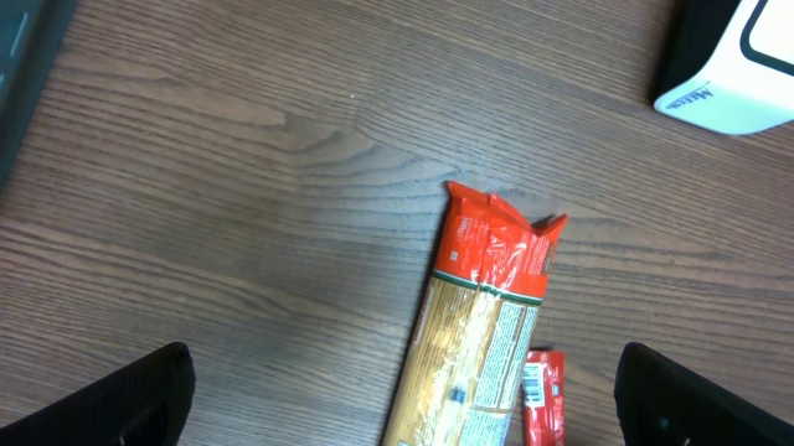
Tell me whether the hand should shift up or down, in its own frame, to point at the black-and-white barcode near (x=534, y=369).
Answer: down
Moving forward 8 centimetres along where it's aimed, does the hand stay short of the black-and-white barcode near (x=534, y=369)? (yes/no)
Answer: yes
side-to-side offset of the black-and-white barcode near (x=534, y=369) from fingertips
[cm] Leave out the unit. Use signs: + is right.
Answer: 10.6
